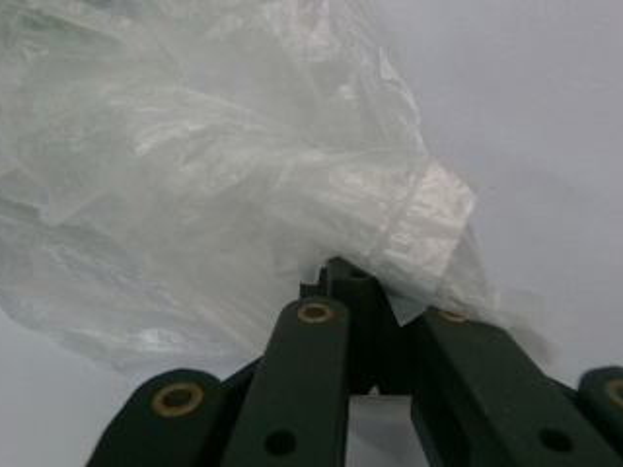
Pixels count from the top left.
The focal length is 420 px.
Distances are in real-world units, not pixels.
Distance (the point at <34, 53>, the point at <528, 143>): 167mm
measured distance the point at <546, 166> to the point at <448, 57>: 50mm
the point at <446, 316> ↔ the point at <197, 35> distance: 120mm
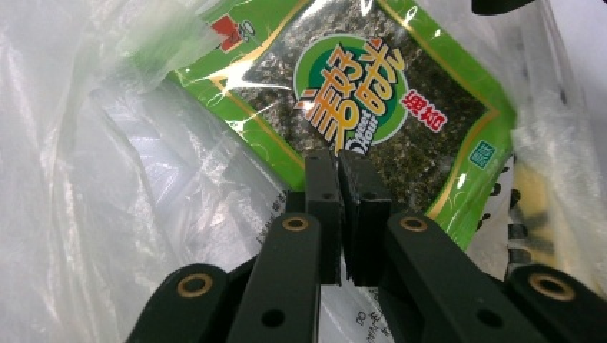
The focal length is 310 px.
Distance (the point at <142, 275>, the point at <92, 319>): 18mm
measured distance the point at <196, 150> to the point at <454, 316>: 101mm
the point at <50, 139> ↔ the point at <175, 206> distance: 47mm
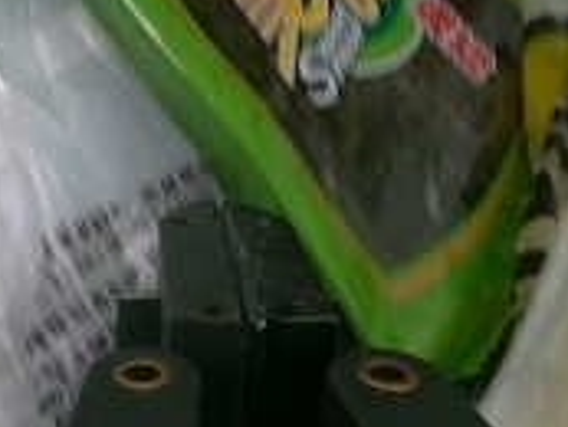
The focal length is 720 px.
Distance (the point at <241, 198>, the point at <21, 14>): 52mm
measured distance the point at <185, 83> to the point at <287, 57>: 21mm
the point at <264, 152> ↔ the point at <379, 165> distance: 30mm
